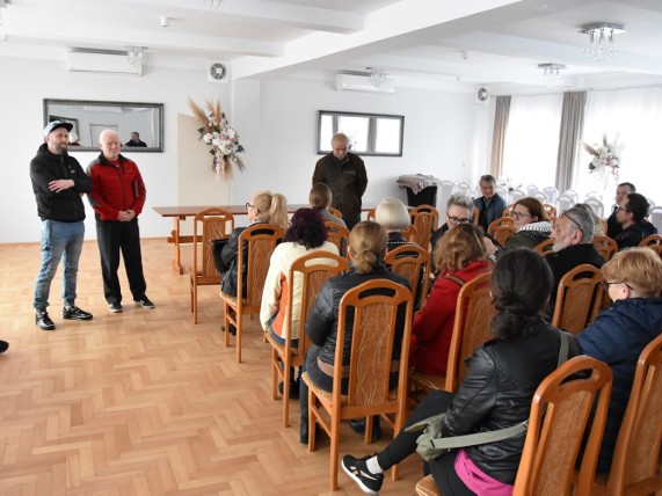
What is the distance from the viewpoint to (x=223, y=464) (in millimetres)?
2567

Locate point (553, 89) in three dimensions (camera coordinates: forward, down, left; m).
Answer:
(9.39, -2.64, -3.71)

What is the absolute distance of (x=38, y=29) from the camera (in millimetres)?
5605

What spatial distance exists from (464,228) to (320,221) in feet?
2.69

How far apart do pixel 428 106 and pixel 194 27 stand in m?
5.40

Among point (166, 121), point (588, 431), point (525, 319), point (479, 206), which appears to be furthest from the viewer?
point (166, 121)

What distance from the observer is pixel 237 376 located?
139 inches

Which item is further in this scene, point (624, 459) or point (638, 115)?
point (638, 115)

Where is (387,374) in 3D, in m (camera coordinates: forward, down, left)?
(2.34, 0.53, -0.24)

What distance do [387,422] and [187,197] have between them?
20.6 ft

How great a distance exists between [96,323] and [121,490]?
7.53 ft

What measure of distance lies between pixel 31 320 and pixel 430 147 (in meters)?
7.77

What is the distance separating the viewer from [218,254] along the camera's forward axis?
397 centimetres

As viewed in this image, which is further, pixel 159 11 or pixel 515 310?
pixel 159 11

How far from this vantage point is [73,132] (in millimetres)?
7424

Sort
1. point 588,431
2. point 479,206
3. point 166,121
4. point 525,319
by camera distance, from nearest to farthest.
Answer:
point 525,319, point 588,431, point 479,206, point 166,121

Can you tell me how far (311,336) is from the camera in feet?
7.97

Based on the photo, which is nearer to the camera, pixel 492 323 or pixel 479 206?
pixel 492 323

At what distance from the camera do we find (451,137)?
34.7ft

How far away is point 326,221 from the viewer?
4196 mm

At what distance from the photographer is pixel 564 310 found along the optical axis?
8.87 ft

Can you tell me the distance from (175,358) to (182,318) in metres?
0.88

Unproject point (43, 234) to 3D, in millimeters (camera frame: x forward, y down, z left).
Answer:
(4155, -101, 2180)
